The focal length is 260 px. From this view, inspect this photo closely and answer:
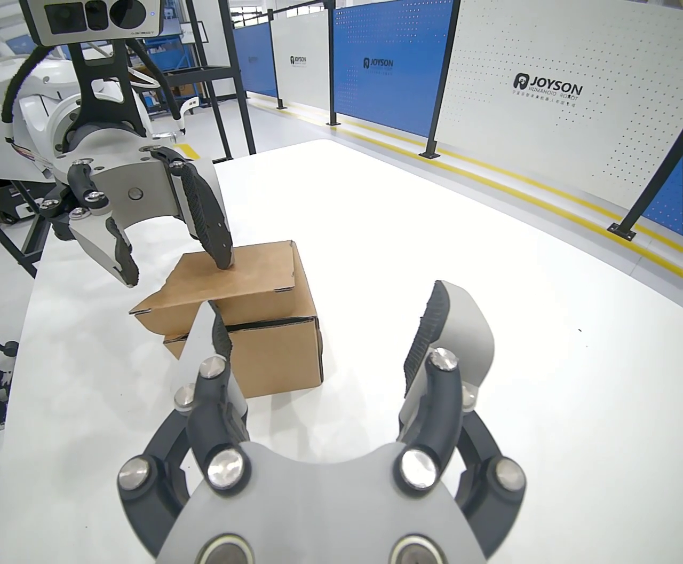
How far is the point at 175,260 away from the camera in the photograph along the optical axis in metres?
0.322

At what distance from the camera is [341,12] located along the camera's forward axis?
220.8 cm

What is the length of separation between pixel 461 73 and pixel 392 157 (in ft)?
2.523

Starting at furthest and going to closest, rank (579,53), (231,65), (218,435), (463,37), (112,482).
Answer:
(463,37) > (579,53) > (231,65) > (112,482) > (218,435)

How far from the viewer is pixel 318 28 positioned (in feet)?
8.211

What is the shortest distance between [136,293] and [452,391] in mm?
325

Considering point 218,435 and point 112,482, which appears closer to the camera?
point 218,435

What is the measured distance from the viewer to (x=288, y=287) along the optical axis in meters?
0.142

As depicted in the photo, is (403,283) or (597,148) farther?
(597,148)

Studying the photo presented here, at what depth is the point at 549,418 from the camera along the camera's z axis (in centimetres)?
17.2

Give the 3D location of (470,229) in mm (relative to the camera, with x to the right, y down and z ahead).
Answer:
(183, -72, 335)

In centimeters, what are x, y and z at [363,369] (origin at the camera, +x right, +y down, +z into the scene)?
(2.5, 6.6, 20.7)

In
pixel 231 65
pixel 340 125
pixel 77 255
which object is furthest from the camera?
pixel 340 125

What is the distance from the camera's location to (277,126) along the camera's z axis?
3.070m

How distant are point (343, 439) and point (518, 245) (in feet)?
0.982

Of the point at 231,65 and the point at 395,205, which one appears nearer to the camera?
the point at 395,205

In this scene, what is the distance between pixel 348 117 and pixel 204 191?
11.165 feet

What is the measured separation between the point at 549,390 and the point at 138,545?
0.279 metres

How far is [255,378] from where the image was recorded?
0.181m

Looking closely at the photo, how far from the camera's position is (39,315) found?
0.878ft

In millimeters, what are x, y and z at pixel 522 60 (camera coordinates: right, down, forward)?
(1177, -1386, 1427)

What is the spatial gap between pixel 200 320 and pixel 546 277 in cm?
32.6

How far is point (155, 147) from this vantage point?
0.178 metres
